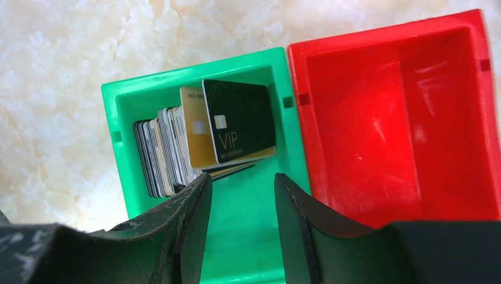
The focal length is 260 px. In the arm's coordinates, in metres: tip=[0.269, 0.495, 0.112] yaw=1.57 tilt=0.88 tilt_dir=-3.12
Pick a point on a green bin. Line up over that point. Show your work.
Green bin: at (242, 255)
Spot straight below the gripper: (247, 168)
Error right in the picture ≈ -0.005 m
Error up in the picture ≈ -0.078 m
Picture right, in the arm's axes = (cos(yaw), sin(yaw)) = (cos(1.57), sin(1.57)) = (0.001, 1.000)
Picture up, in the arm's axes = (-sin(yaw), cos(yaw)) = (-1.000, 0.001)
Move = error right × picture right + error up × picture up = -0.005 × (0.001, 1.000) + (-0.078) × (-1.000, 0.001) = (0.078, -0.005) m
New position = tip + move = (0.269, 0.495) + (0.078, -0.005) = (0.347, 0.490) m
Length of the move = √(0.078² + (-0.005)²) = 0.078 m
Lined up already (within 0.02 m)? 0.078 ≥ 0.02, so no
